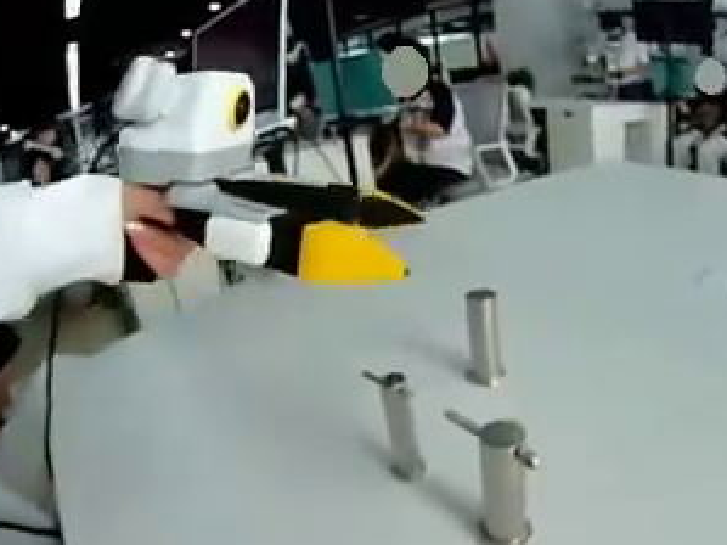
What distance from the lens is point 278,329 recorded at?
1.629ft

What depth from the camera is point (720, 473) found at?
0.217 metres

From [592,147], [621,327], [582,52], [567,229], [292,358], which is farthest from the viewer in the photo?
[582,52]

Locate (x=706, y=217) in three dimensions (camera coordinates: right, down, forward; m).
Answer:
(0.485, -0.110, 0.635)

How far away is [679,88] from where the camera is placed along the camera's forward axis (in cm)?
327.3

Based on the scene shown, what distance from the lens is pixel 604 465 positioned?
245 mm

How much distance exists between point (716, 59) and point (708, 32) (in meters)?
1.557

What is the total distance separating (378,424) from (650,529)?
0.592 ft

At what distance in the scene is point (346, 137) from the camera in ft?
6.529

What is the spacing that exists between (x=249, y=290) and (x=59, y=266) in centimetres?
35.9

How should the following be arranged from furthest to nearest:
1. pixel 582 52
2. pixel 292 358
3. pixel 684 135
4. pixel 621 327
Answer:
pixel 582 52
pixel 684 135
pixel 292 358
pixel 621 327

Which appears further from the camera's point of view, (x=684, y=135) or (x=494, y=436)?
(x=684, y=135)

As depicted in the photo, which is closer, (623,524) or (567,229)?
(623,524)

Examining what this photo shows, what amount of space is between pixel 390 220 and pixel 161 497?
243 millimetres

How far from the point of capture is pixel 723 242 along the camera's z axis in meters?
0.538

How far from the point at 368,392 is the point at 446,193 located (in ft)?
7.475

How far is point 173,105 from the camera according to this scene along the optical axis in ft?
0.871

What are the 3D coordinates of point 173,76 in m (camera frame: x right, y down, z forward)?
(-0.108, -0.117, 0.269)

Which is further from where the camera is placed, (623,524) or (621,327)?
(621,327)

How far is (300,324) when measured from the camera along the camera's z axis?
496 millimetres

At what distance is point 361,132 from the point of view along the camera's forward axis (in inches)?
87.71

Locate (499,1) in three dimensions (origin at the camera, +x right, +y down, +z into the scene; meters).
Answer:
(1.447, -3.327, 5.424)

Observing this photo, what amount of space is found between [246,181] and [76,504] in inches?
9.89
